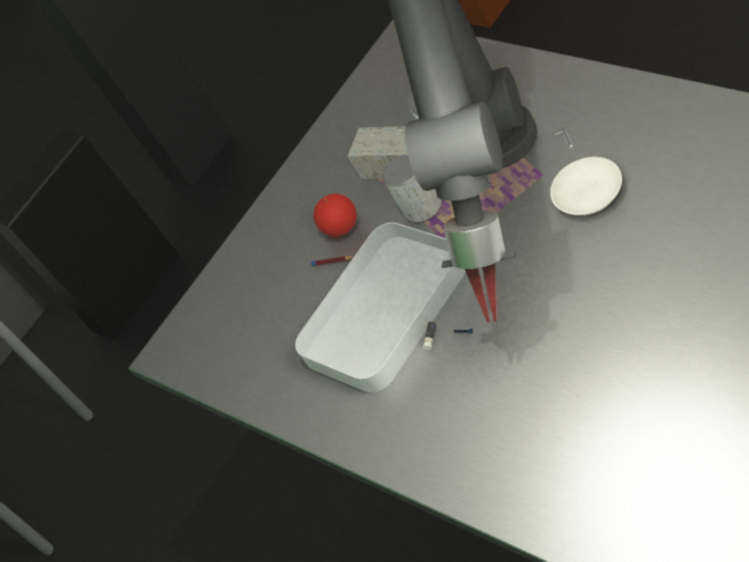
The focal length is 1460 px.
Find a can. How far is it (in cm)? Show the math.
Pixel: (409, 191)
Opposite edges: (393, 159), (429, 218)
Size in the image = √((429 - 393)² + (218 - 159)²) = 69 px
Physical size ≈ 12.5 cm
Distance from the camera = focal length × physical size / size in the image = 1460 × 12.5 / 69 = 264.5 cm
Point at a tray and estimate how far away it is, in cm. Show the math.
Pixel: (379, 307)
Opposite edges: (332, 377), (430, 234)
Size in the image = √((430 - 332)² + (377 - 234)²) = 173 px
Physical size ≈ 31.5 cm
Distance from the camera = focal length × physical size / size in the image = 1460 × 31.5 / 173 = 265.8 cm
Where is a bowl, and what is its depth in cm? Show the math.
Pixel: (586, 185)
Opposite edges: (551, 186), (620, 186)
Size in the image = 620 - 551 = 69 px
Physical size ≈ 11.9 cm
Distance from the camera = focal length × physical size / size in the image = 1460 × 11.9 / 69 = 251.8 cm
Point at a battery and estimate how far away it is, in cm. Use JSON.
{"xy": [429, 335], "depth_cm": 245.4}
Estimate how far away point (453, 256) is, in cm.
221.7
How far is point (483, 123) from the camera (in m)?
2.131
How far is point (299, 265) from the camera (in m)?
2.692
